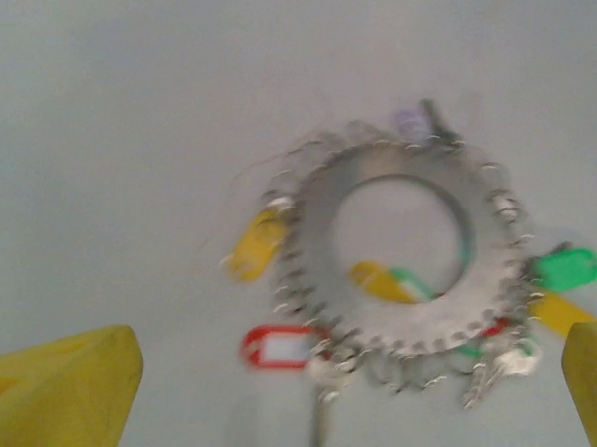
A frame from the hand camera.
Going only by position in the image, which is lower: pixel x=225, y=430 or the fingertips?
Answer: Pixel x=225, y=430.
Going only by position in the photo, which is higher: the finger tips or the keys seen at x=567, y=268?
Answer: The keys seen at x=567, y=268.
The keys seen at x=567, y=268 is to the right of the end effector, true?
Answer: Yes.
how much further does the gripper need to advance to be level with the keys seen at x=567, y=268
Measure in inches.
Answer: 5.8 in.
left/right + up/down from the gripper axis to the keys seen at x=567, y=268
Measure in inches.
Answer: Right: 5.4 in and down: 3.4 in.
